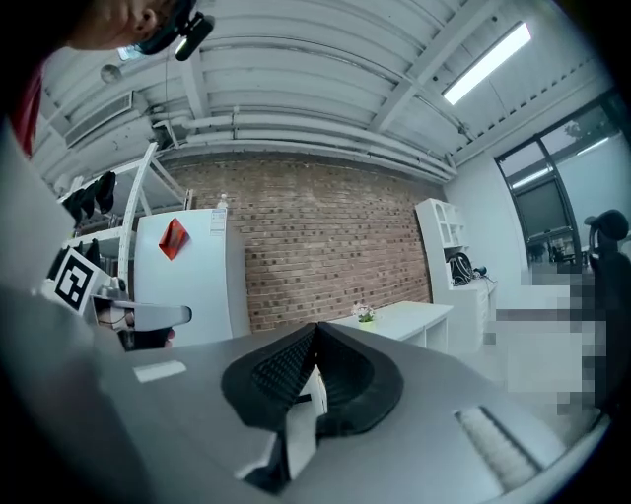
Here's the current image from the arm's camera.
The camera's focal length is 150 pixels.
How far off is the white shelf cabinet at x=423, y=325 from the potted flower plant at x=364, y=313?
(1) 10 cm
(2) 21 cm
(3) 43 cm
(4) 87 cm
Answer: 3
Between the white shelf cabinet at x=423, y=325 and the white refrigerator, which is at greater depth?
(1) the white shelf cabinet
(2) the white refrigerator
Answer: 1
